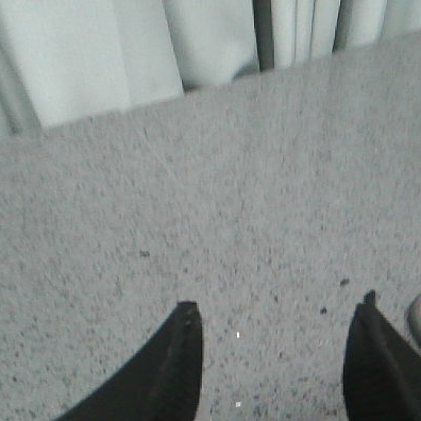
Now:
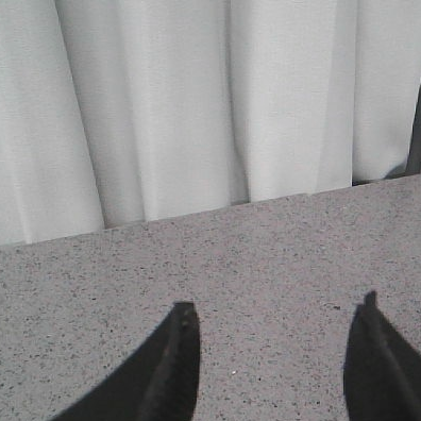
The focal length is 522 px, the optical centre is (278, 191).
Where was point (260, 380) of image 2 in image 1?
[21, 377]
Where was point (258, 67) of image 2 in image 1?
out of view
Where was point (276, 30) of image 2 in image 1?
out of view
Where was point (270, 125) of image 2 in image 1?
[34, 14]
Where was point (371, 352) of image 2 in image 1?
on the gripper
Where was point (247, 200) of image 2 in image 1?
[37, 126]
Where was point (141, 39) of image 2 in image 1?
out of view
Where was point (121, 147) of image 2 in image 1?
out of view
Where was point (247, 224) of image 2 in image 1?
[29, 158]
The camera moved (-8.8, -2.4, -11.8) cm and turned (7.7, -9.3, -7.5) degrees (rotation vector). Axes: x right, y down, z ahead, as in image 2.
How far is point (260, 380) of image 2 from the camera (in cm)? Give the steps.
Same point in image 1: (21, 377)
Lens distortion: small
Corrected for the turn = (21, 377) rotated by (-7.7, 9.3, 7.5) degrees = (83, 414)
Shift in x = 83 - 260 = -177 px
Pixels from centre = 83 - 278 = -195 px
Depth = (focal length × move right - pixels from centre × move ahead) / shift = (522 × (-8.8) - (-195) × (-11.8)) / (-177) = (-4593.6 - 2301) / (-177) = -6894.6 / (-177) = 39.0 cm
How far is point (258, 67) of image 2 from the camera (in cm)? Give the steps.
Same point in image 1: out of view, so can't triangulate
Depth ≈ 49.6 cm
